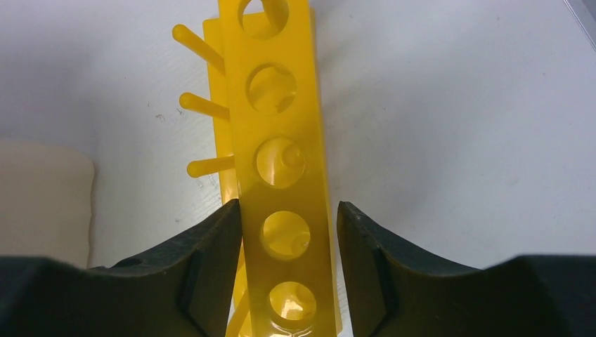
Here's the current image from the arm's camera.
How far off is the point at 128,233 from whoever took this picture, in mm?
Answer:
237 mm from the camera.
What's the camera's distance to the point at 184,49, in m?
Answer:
Close to 0.223 m.
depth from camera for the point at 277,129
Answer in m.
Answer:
Its depth is about 0.130 m.
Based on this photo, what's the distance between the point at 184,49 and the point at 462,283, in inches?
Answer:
It comes to 9.2 in.
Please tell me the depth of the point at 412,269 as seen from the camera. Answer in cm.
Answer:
The camera is 6.5 cm from the point at 412,269.
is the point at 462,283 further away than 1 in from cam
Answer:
yes
